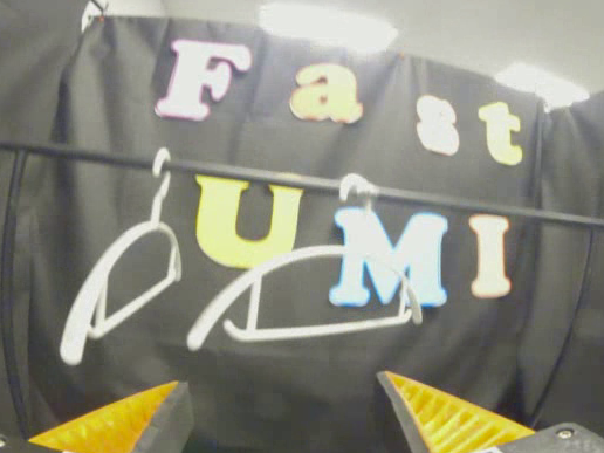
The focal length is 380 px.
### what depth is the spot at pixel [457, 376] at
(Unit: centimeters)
108.4 centimeters, roughly.

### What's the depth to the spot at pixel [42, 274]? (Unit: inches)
The spot at pixel [42, 274] sits about 36.9 inches away.

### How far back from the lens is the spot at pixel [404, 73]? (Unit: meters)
It's roughly 1.226 meters from the lens.

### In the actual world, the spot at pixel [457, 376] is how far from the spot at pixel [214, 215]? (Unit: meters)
0.990 meters or so.

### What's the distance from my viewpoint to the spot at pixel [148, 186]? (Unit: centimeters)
I'd say 106.6 centimeters.

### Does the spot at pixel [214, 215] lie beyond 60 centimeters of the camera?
yes

